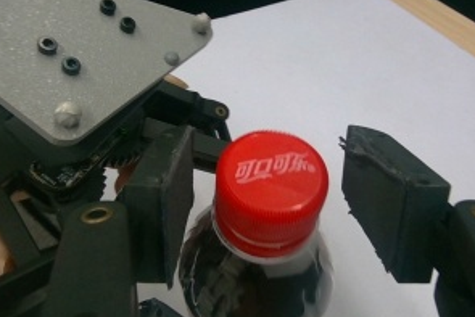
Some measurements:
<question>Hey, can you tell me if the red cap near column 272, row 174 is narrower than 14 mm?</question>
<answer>no</answer>
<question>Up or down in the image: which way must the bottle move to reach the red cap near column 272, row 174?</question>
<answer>up</answer>
